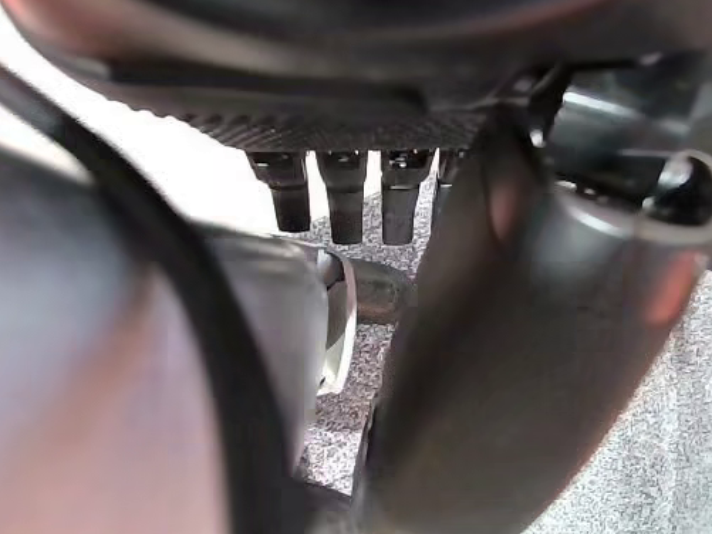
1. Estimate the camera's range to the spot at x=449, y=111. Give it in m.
0.063m
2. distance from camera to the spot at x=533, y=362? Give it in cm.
7.1cm
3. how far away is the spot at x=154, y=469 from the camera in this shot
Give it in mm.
97mm
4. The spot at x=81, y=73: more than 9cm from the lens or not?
no
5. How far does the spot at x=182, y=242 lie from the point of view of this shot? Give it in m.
0.111m
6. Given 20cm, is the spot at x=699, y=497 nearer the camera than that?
no
